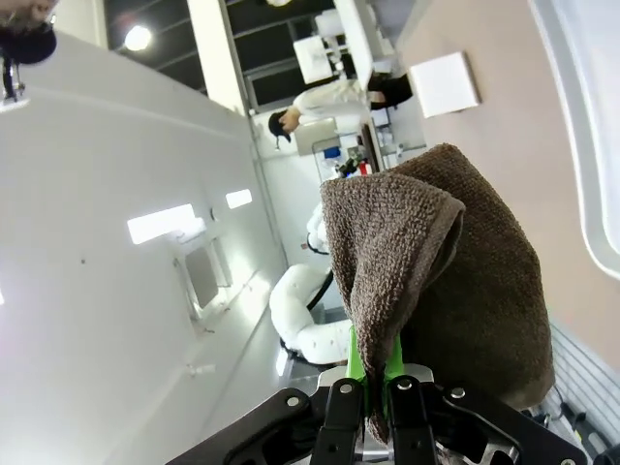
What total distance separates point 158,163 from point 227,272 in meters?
1.354

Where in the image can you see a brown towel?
(436, 281)

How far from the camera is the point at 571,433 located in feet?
1.776

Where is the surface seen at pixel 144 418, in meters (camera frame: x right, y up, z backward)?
(-1.007, -1.105, -1.877)

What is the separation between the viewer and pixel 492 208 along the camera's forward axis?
5.20 inches

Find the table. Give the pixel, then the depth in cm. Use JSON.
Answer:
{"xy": [484, 127], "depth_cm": 56.4}

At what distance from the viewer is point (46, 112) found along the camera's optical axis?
158.6 centimetres

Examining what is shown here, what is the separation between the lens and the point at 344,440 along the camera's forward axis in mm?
78

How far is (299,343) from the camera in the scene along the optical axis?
3.213 ft

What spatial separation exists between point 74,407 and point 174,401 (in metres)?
0.923

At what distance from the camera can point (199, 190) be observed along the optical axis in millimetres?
3488

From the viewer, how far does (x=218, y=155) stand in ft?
13.888

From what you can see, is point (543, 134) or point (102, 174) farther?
point (102, 174)

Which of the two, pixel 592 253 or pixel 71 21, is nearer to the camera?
pixel 592 253

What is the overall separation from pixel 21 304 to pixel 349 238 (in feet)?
5.850

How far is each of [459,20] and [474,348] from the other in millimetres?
606

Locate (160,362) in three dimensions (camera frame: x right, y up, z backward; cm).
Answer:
(-100.6, -83.2, -222.6)

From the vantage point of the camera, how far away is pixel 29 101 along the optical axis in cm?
145.0

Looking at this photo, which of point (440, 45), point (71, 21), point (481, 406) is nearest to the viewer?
point (481, 406)
